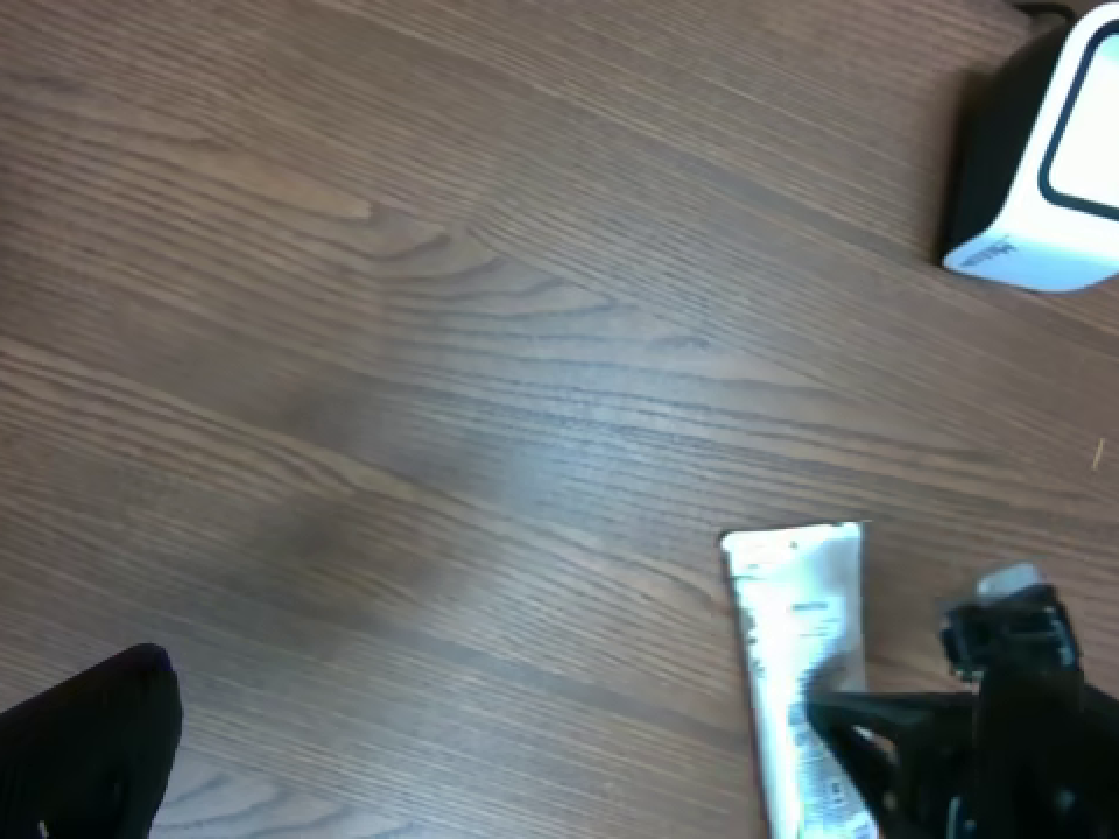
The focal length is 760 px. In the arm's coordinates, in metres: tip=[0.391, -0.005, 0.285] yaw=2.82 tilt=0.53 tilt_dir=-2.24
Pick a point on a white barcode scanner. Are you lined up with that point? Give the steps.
White barcode scanner: pixel (1087, 120)
Going straight down, the gripper lands at: (447, 509)
Gap right in the image ≈ 0.297 m
Gap up in the image ≈ 0.192 m
Image right, in the arm's axes = (cos(yaw), sin(yaw)) = (cos(2.82), sin(2.82)) = (-0.949, 0.316)
Image up, in the arm's axes = (-sin(yaw), cos(yaw)) = (-0.316, -0.949)
Move = gap right * image right + gap up * image up = 0.297 * (-0.949, 0.316) + 0.192 * (-0.316, -0.949) = (-0.343, -0.088) m
Target = tip + move = (0.391, -0.005) + (-0.343, -0.088) = (0.048, -0.093) m
Distance to move = sqrt((-0.343)^2 + (-0.088)^2) = 0.354 m
Lined up (within 0.02 m)? 0.354 >= 0.02, so no
